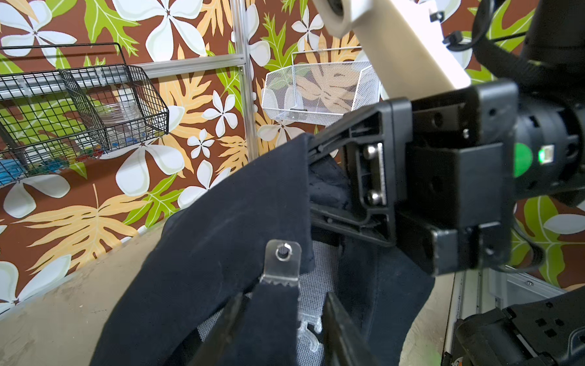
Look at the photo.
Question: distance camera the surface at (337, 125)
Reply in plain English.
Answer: In camera coordinates, the surface at (337, 125) has a depth of 0.104 m.

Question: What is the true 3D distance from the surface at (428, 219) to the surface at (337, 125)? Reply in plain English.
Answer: The distance separating the surface at (428, 219) and the surface at (337, 125) is roughly 0.053 m.

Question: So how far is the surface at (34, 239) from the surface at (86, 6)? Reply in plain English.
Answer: The 3D distance between the surface at (34, 239) and the surface at (86, 6) comes to 0.471 m.

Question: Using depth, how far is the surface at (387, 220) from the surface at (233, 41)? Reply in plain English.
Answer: The vector from the surface at (387, 220) to the surface at (233, 41) has a length of 0.786 m.

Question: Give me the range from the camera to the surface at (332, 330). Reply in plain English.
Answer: The range from the camera to the surface at (332, 330) is 0.075 m.

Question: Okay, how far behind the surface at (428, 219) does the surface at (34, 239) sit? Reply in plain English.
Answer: Relative to the camera, the surface at (34, 239) is deeper than the surface at (428, 219) by 0.367 m.

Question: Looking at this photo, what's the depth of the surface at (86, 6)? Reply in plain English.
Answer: The surface at (86, 6) sits 0.415 m from the camera.

